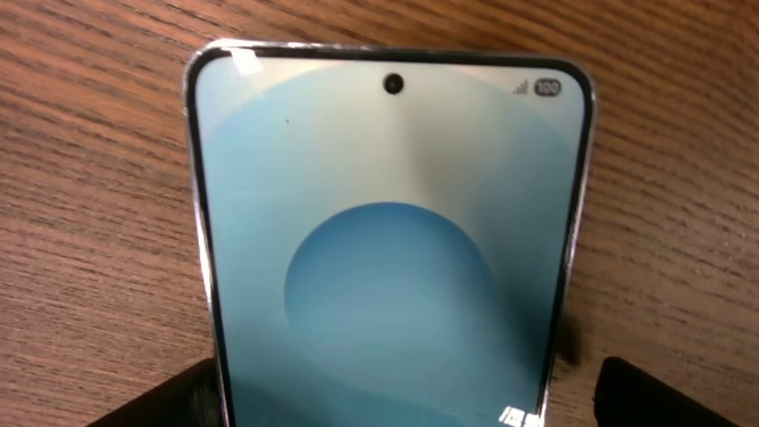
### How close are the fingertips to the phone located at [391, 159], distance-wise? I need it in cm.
About 5.0 cm

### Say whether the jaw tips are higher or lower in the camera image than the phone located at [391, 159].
Lower

